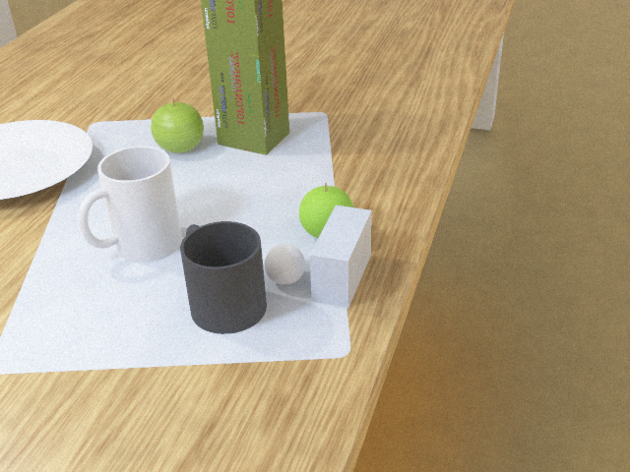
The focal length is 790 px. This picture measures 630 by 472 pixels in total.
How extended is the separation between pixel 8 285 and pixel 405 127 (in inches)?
21.85

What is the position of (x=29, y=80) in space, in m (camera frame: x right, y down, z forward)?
(-0.456, -0.249, 1.265)

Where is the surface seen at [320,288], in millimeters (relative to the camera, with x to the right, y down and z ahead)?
(5, 52, 787)

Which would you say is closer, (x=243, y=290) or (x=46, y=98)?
(x=243, y=290)

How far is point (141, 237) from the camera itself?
33.18 inches

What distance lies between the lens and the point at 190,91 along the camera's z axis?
1.210m

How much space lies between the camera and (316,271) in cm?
77.6

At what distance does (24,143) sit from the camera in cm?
107.7

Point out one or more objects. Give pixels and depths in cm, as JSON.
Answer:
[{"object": "block", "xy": [341, 256], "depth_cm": 76.3}, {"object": "ball", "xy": [284, 264], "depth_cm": 79.6}, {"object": "mug", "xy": [228, 286], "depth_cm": 73.2}]

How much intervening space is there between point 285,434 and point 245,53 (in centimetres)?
49.8

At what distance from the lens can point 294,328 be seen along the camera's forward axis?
0.768 meters

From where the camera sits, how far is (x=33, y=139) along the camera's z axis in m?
1.080

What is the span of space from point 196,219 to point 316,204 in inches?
6.27

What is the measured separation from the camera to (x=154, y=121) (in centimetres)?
102.6

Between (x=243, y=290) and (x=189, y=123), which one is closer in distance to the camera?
(x=243, y=290)

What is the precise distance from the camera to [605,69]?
2750 mm

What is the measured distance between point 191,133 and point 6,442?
48.1 centimetres

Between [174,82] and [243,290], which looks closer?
[243,290]
